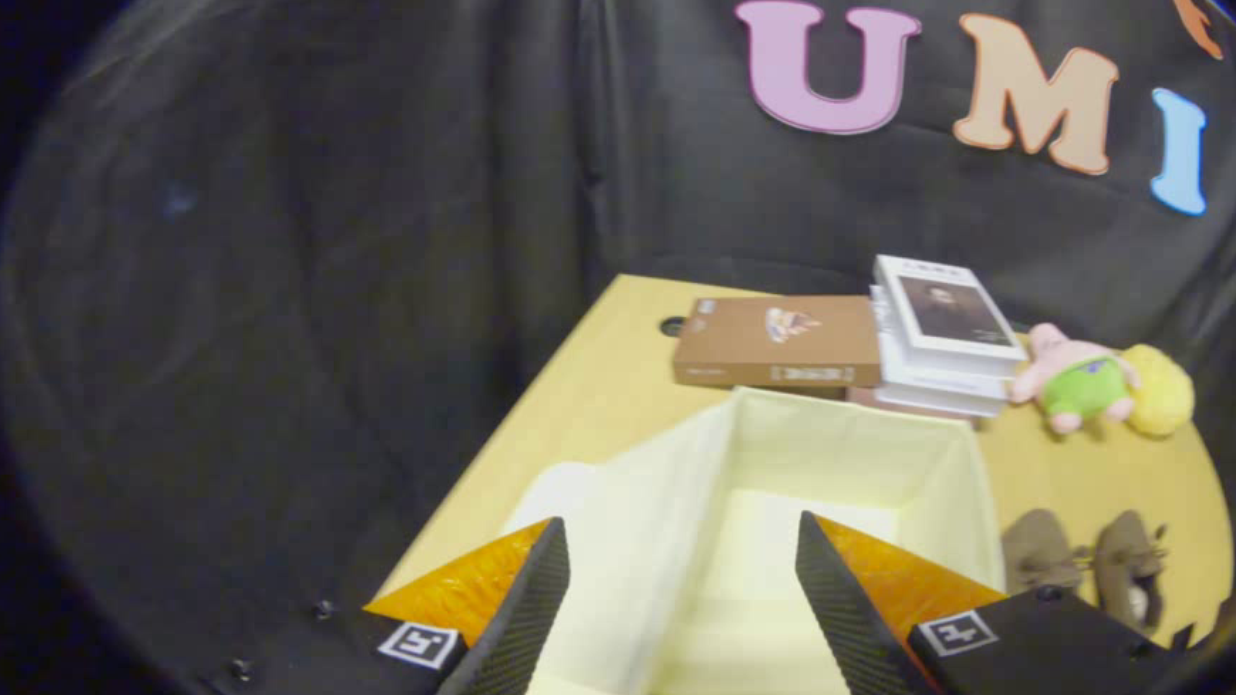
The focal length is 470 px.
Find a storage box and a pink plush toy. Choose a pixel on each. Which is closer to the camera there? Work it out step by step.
Storage box: at (797, 338), depth ≈ 60.4 cm
Pink plush toy: at (1081, 381), depth ≈ 47.1 cm
Compare the depths: 47.1 < 60.4
Closer to the camera: pink plush toy
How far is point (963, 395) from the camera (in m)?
0.490
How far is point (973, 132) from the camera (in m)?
0.660
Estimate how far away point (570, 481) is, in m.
0.469
